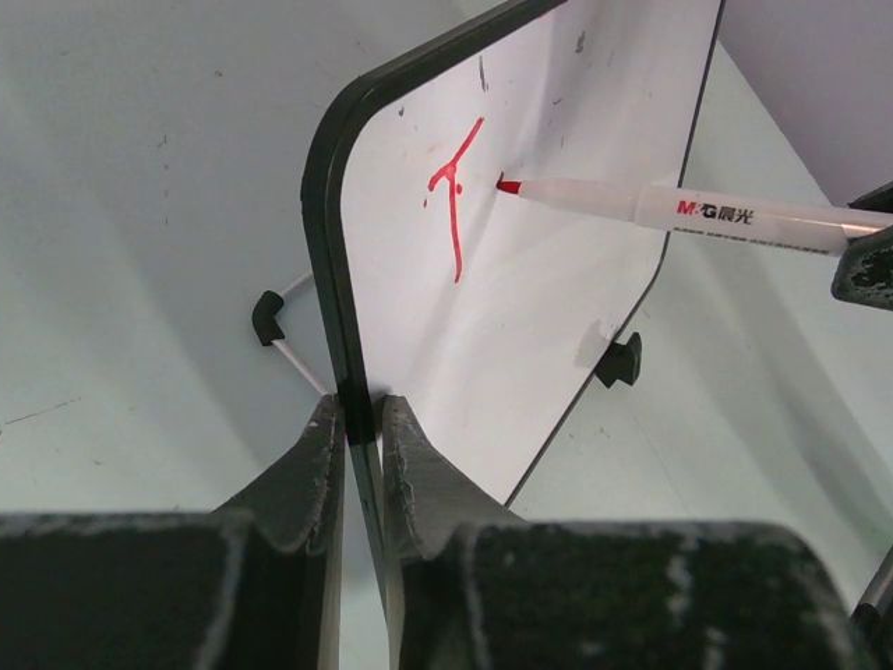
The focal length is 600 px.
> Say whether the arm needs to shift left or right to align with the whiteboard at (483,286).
right
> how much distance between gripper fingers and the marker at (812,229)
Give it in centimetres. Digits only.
10.6
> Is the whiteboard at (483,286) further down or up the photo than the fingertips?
up
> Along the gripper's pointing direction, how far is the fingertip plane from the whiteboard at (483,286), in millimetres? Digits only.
43
